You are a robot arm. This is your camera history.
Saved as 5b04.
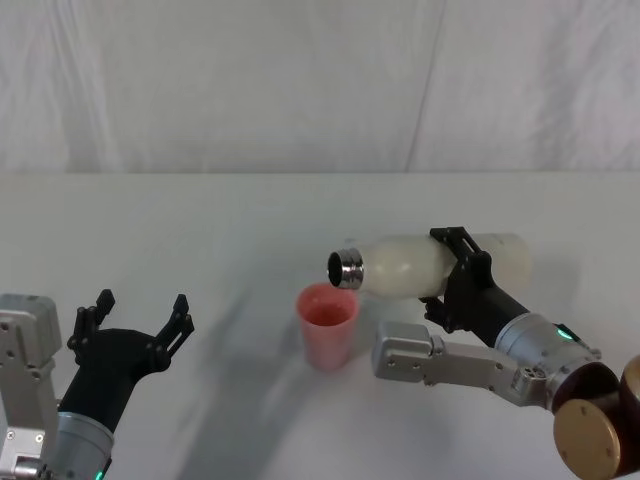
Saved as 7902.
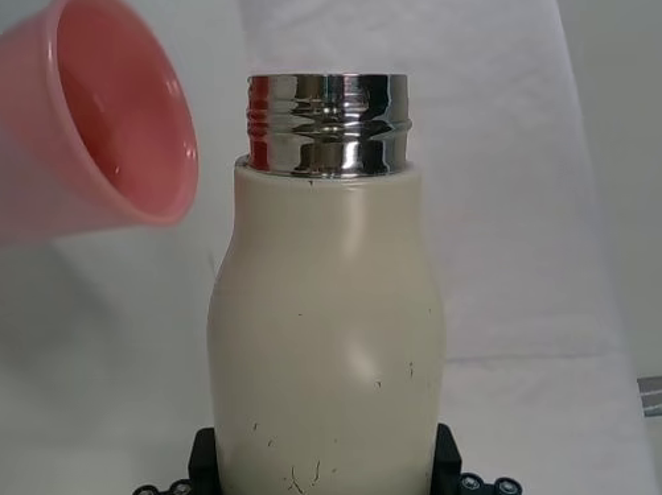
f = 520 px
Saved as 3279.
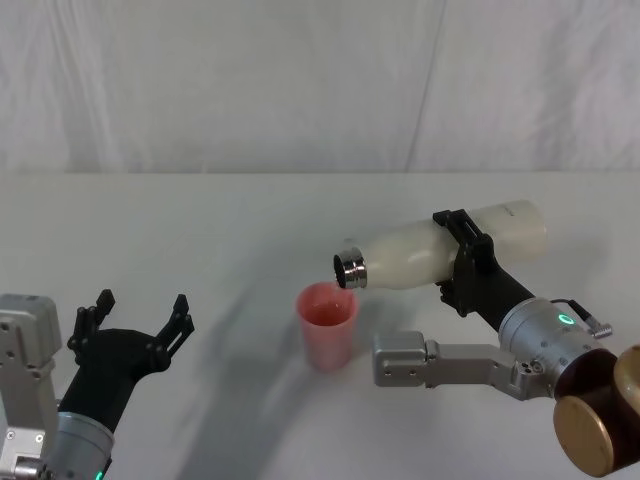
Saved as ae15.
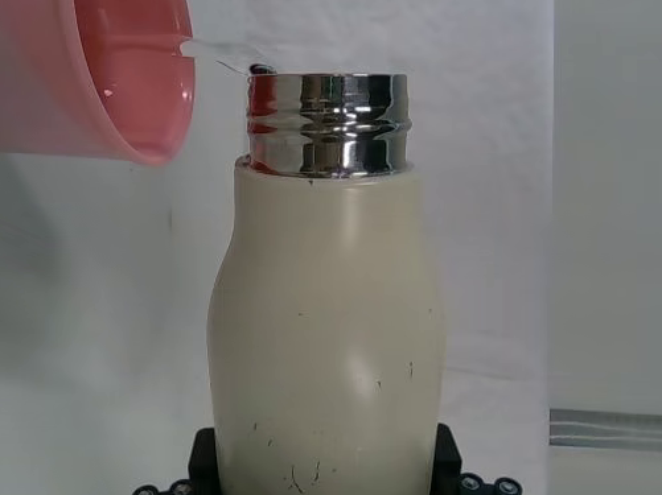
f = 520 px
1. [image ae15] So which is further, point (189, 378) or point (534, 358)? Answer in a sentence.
Of the pair point (189, 378) and point (534, 358), the one farther out is point (534, 358).
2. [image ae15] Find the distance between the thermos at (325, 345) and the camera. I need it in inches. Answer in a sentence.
The thermos at (325, 345) appears at a camera distance of 5.0 inches.
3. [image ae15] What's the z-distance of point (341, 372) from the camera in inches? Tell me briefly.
The picture puts point (341, 372) at a depth of 5.1 inches.
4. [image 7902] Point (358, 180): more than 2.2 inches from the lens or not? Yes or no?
yes
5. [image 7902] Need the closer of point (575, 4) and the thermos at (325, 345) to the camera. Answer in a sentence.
Between point (575, 4) and the thermos at (325, 345), the one closer to the camera is the thermos at (325, 345).
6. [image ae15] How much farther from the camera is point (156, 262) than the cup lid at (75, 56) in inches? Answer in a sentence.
The camera's distance to point (156, 262) is greater than its distance to the cup lid at (75, 56) by 8.3 inches.
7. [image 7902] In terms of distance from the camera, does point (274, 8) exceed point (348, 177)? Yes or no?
yes
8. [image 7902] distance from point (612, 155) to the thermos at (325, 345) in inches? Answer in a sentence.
The Euclidean distance from point (612, 155) to the thermos at (325, 345) measures 27.9 inches.
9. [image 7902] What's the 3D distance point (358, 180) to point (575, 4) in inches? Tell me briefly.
The straight-line distance between point (358, 180) and point (575, 4) is 29.4 inches.
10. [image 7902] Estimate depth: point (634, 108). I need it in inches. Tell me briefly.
From the lens, point (634, 108) is about 27.8 inches away.
